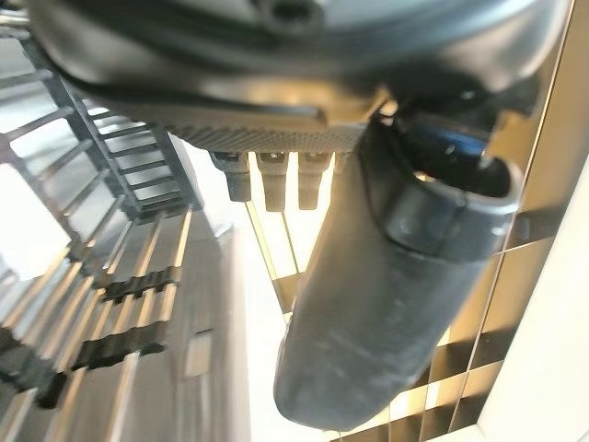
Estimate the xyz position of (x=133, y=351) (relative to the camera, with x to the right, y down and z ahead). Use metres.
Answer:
(-0.136, 0.095, 0.224)

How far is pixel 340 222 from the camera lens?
6.1cm

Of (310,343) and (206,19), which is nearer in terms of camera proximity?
(206,19)

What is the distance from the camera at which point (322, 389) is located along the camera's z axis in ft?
0.251

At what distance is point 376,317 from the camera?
63 mm

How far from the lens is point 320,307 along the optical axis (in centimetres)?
6.9

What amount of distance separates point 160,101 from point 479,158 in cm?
6.3

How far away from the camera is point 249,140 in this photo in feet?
0.251

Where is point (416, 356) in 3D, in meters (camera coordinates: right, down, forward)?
(0.027, 0.030, 0.068)

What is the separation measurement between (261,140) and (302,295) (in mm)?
43

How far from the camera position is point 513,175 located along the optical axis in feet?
0.182

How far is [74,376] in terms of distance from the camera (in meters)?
0.208

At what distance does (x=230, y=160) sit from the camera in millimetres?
115

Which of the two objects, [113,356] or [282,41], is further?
[113,356]

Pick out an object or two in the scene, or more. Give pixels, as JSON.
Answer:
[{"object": "rack", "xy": [111, 286]}]

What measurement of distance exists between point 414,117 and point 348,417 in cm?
8.0

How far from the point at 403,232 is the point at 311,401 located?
0.058m

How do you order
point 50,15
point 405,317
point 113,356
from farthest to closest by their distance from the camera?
point 113,356 → point 405,317 → point 50,15
